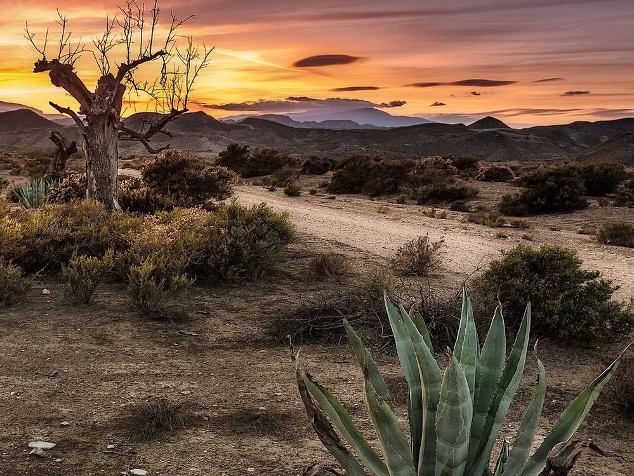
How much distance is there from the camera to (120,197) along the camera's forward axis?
53.1 ft

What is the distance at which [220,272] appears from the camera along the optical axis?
9238 millimetres

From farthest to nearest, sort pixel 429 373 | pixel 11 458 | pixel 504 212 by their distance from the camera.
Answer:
pixel 504 212 > pixel 11 458 > pixel 429 373

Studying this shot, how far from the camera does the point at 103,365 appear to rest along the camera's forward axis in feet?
19.0

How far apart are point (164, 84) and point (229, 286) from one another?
30.1ft

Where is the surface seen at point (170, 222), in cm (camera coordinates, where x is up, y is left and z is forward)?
(27, 269, 1088)

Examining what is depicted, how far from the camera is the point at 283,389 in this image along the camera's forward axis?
5495mm

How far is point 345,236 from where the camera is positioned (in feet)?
47.5

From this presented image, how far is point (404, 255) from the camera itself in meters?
10.9

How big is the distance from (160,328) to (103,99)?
34.8 feet

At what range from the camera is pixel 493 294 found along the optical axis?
7.67m

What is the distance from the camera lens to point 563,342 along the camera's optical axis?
7.26 m

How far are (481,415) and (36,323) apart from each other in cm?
567

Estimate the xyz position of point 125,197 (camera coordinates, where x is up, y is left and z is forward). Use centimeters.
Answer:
(110, 522, 1613)

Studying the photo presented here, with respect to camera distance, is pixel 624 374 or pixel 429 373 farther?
pixel 624 374

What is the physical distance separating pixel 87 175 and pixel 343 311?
36.1ft

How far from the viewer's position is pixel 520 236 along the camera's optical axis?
15758mm

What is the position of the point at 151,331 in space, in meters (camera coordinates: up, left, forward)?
(-1.10, 1.95, 6.95)

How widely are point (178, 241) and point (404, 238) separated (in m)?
7.21

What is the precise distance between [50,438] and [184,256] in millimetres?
4679

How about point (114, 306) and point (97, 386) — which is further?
point (114, 306)

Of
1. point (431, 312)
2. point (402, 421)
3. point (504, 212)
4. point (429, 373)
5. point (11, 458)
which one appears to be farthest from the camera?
point (504, 212)

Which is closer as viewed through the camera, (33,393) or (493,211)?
(33,393)
